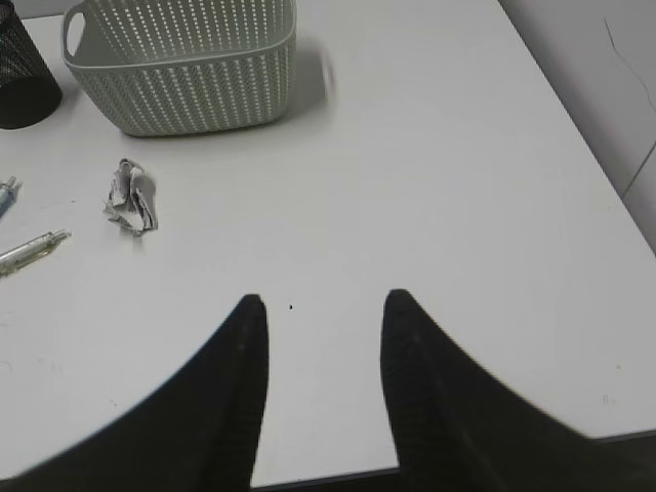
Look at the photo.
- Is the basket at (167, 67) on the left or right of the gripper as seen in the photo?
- Left!
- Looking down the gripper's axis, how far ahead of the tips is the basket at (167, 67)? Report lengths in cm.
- 33.8cm in the pointing direction.
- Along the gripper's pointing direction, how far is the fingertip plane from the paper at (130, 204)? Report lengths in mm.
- 310mm ahead.
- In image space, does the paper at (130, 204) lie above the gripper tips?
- Yes.
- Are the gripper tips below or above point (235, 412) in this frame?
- The gripper tips appear above point (235, 412) in the frame.
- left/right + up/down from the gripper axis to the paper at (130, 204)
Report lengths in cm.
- Shift 16.2cm to the left and 8.9cm down.
